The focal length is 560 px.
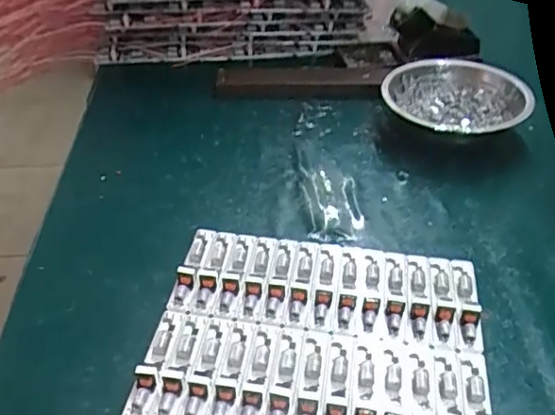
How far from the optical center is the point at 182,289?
0.363 meters

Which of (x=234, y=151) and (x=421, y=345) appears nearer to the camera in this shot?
(x=421, y=345)

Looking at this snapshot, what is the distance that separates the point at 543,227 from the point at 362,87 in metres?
0.220

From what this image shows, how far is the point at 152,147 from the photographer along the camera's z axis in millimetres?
501

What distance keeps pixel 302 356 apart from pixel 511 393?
0.384ft

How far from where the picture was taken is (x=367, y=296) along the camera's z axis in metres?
0.356

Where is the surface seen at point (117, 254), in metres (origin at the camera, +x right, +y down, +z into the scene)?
(-0.114, 0.033, 0.397)

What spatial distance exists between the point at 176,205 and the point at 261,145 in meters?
0.104

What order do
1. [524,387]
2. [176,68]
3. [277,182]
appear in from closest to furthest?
[524,387] < [277,182] < [176,68]

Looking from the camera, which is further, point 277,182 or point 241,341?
point 277,182

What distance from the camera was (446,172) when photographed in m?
0.461

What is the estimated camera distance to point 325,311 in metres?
0.350

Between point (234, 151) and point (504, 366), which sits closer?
point (504, 366)

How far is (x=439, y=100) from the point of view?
53.7cm

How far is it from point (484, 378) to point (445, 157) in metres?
0.212

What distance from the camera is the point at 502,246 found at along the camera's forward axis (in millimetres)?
395

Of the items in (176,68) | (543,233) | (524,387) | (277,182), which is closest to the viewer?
(524,387)

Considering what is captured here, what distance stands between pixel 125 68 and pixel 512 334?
47.5 centimetres

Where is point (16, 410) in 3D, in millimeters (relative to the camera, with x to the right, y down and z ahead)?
(-137, 107, 293)

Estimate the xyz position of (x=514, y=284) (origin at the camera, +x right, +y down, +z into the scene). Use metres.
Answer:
(0.157, 0.051, 0.370)

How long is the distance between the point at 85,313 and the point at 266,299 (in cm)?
11.7

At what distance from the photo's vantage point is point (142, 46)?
61.7cm

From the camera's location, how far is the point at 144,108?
572 mm
